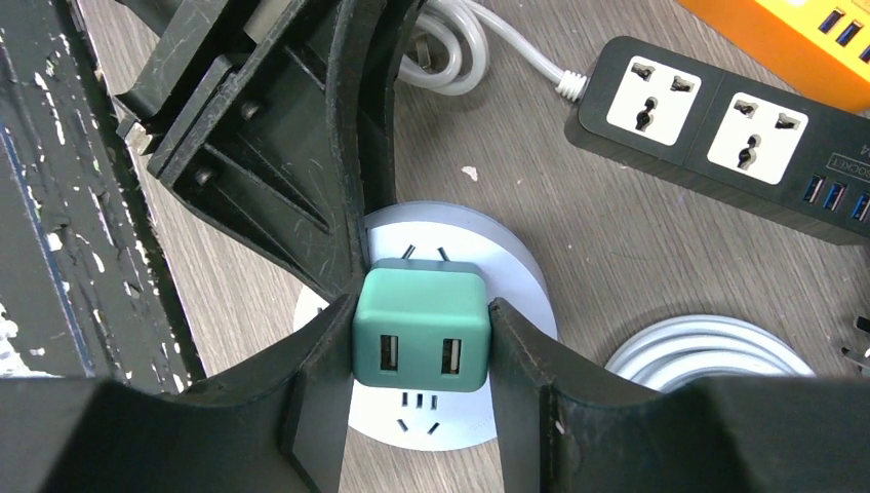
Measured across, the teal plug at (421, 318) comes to 1.5 inches.
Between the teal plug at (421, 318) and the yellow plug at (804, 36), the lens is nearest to the teal plug.
